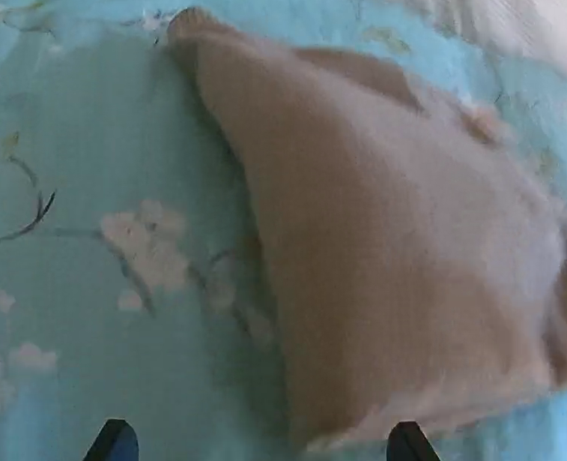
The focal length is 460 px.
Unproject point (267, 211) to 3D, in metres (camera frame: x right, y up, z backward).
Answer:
(-0.007, 0.008, -0.191)

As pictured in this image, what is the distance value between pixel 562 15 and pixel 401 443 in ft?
2.774

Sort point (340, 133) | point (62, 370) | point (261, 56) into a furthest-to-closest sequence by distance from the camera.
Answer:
point (261, 56) > point (340, 133) > point (62, 370)

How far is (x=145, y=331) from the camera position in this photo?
16.8 centimetres

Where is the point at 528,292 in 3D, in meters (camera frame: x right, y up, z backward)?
(0.119, -0.026, -0.201)

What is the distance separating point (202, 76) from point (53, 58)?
0.372 feet

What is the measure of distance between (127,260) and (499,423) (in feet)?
0.620

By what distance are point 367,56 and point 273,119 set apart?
0.544 feet

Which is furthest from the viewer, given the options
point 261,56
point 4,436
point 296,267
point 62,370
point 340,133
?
point 261,56

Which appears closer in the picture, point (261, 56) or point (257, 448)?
point (257, 448)

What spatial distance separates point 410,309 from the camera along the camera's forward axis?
0.529ft

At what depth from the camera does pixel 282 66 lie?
23.7cm

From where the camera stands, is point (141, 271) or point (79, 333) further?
point (141, 271)

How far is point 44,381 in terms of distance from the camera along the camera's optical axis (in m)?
0.138

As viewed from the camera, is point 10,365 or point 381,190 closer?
point 10,365

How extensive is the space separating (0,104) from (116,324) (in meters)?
0.164

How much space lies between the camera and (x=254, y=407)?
16.0cm

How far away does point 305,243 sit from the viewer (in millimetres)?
175

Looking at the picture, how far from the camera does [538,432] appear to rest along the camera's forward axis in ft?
0.661

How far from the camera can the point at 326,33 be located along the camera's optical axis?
46.0cm

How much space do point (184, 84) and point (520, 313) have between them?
24.5 cm

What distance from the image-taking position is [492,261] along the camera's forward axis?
195mm

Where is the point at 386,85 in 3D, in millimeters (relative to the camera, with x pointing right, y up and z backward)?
(73, 104, -313)
